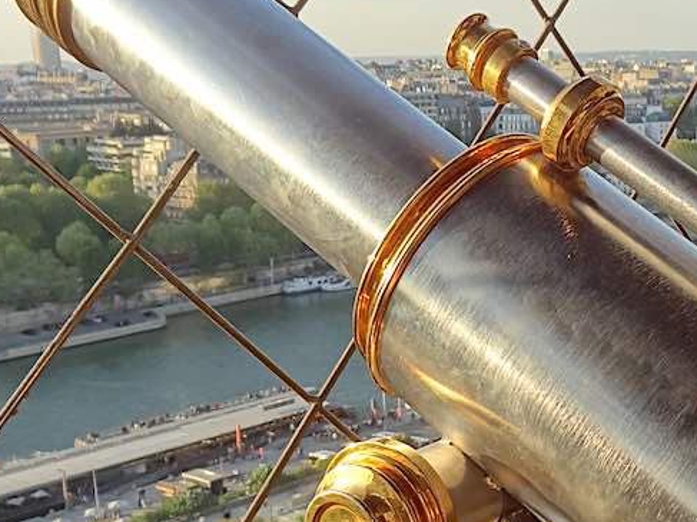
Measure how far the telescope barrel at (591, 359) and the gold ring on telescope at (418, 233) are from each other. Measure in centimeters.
About 12.8 cm.

